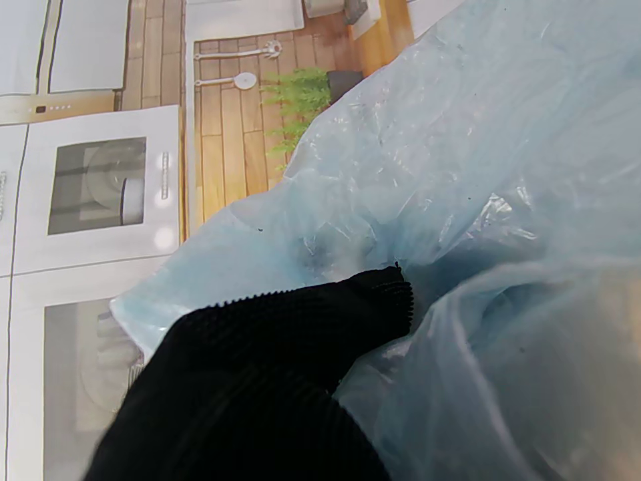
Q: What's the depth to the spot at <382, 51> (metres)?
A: 0.528 m
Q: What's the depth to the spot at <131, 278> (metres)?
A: 0.453 m
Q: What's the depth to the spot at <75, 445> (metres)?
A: 0.417 m
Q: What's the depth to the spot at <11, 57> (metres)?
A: 0.589 m
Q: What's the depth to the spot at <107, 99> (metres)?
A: 0.549 m
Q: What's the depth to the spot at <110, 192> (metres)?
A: 0.495 m
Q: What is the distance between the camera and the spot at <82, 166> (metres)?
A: 0.512 m
